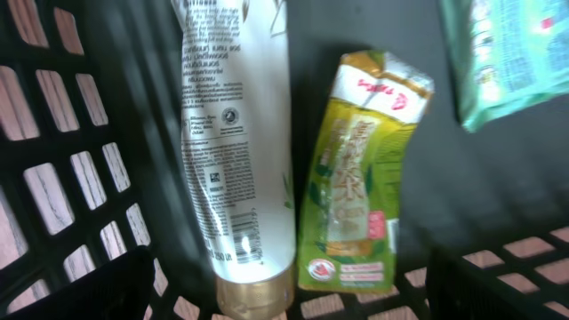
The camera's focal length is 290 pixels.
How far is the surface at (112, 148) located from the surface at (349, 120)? Taking depth into account, the surface at (112, 148) and the surface at (349, 120) are 12.6 cm apart.
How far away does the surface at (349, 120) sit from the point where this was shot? Relative to the camera, the surface at (349, 120) sits at a depth of 15.2 cm.
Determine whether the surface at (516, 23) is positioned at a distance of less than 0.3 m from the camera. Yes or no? Yes.
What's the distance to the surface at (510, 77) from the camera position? The camera is separated from the surface at (510, 77) by 17.0 cm.
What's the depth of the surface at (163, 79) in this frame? The estimated depth of the surface at (163, 79) from the camera is 16.8 cm.
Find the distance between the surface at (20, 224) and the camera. Seen from the camera, the surface at (20, 224) lies at a depth of 9.5 cm.
